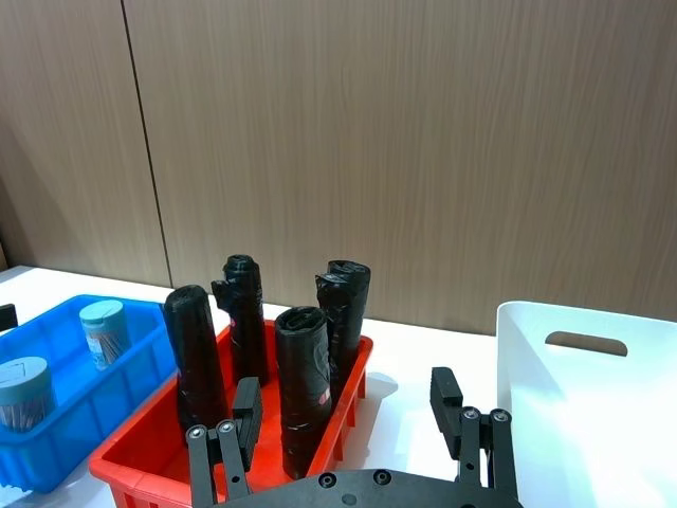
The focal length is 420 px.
Q: Tell me the distance from the camera to the surface at (626, 160). No need to be exact. Reply in plain English.
A: The camera sees the surface at (626, 160) at a depth of 483 millimetres.
Q: Tell me the distance from the camera to the surface at (266, 384). No need to be exact. Reply in plain English.
A: The camera sees the surface at (266, 384) at a depth of 505 millimetres.
Q: Tell me the distance from the camera to the surface at (324, 306). No need to be exact. Reply in plain English.
A: The camera sees the surface at (324, 306) at a depth of 434 millimetres.
